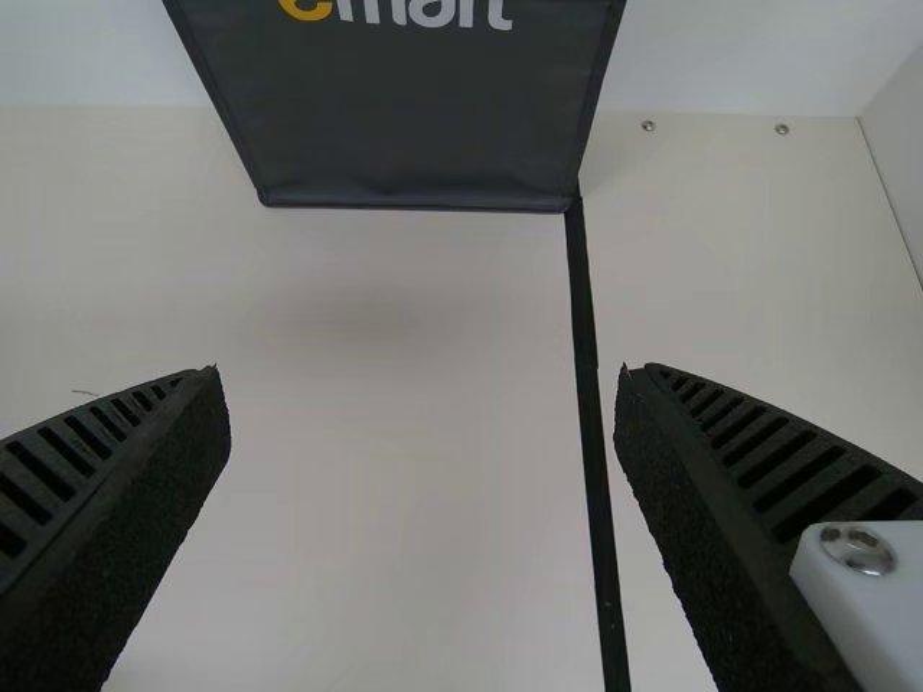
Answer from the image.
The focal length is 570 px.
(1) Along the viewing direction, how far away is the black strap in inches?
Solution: It's roughly 21.0 in from the lens.
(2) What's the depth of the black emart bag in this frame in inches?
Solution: Around 17.1 in.
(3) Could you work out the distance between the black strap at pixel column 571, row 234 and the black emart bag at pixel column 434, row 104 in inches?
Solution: I'd say 7.0 in.
